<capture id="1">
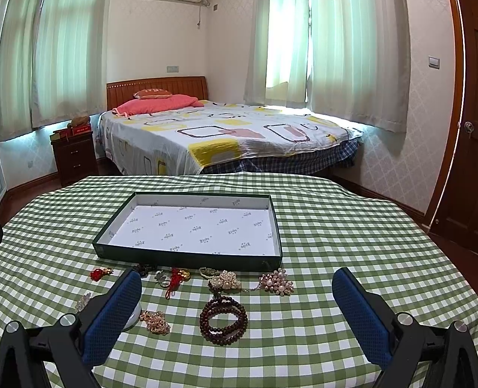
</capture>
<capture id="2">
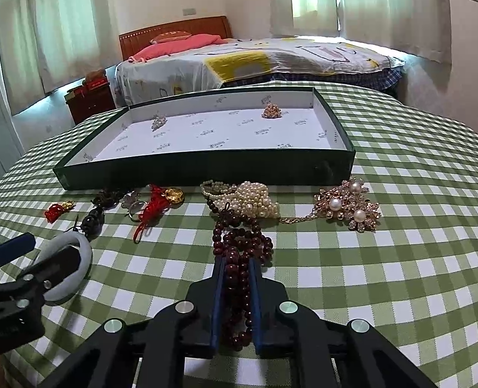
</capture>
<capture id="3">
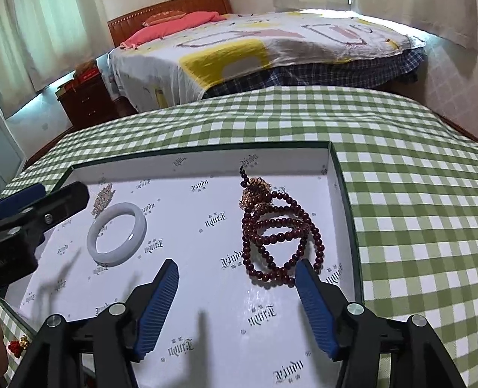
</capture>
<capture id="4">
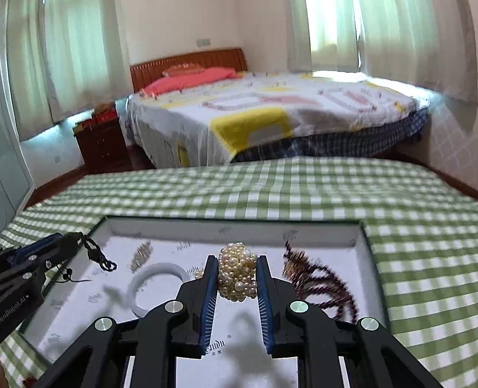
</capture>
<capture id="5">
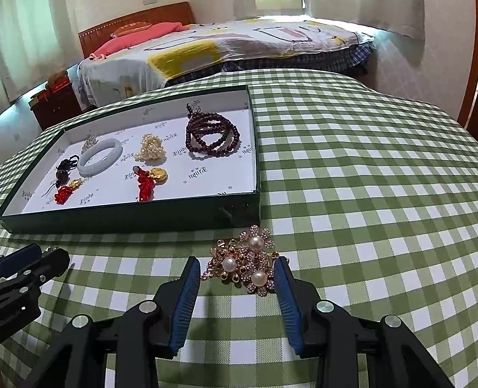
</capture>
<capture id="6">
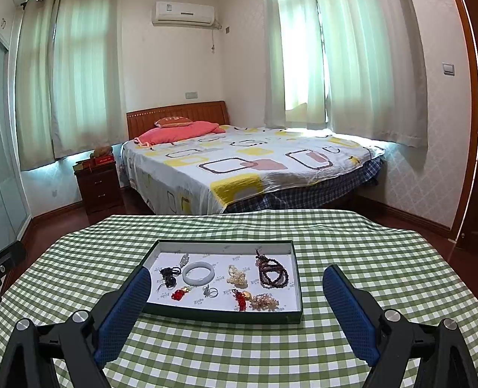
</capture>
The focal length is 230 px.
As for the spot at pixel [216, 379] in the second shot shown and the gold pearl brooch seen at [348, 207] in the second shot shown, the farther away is the gold pearl brooch seen at [348, 207] in the second shot shown.
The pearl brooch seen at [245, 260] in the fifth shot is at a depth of 0.135 metres.
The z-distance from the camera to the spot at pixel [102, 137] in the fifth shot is 0.320 metres.
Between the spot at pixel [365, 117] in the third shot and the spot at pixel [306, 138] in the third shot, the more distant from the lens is the spot at pixel [365, 117] in the third shot.
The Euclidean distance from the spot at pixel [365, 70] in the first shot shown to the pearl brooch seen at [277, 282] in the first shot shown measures 1.734 metres.
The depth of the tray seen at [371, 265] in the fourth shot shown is 0.177 metres.
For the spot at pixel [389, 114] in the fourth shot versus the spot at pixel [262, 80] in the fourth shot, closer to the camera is the spot at pixel [389, 114] in the fourth shot.
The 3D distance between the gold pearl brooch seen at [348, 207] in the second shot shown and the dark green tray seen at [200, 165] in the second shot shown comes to 0.122 metres.
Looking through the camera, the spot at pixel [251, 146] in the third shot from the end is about 0.563 metres away.
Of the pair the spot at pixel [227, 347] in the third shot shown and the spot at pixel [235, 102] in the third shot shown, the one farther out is the spot at pixel [235, 102] in the third shot shown.
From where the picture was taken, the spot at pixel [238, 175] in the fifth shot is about 0.209 metres away.
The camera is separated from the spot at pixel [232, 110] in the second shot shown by 0.360 metres.
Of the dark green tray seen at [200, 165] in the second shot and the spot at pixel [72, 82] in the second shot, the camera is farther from the spot at pixel [72, 82] in the second shot.
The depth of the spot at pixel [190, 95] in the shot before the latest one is 0.298 metres.
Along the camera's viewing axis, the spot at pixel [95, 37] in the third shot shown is 1.514 metres out.
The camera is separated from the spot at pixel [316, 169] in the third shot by 0.212 metres.
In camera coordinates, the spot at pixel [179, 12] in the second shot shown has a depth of 2.051 metres.
